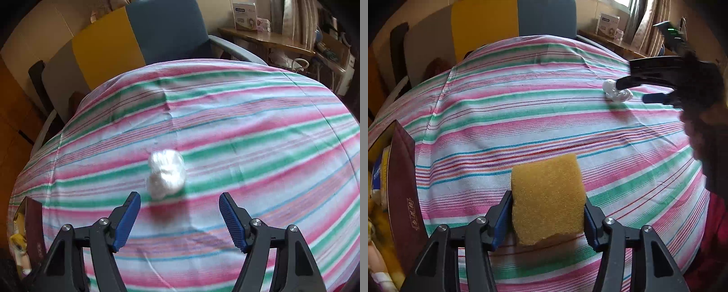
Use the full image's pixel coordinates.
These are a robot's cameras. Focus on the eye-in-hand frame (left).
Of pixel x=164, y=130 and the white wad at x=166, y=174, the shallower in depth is the white wad at x=166, y=174.
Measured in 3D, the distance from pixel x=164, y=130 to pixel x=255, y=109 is 6.4 inches.
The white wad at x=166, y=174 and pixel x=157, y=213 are 2.2 inches apart.
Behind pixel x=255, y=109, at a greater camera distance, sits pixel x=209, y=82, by 2.0 inches.
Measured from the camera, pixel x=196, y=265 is 4.6 inches away.
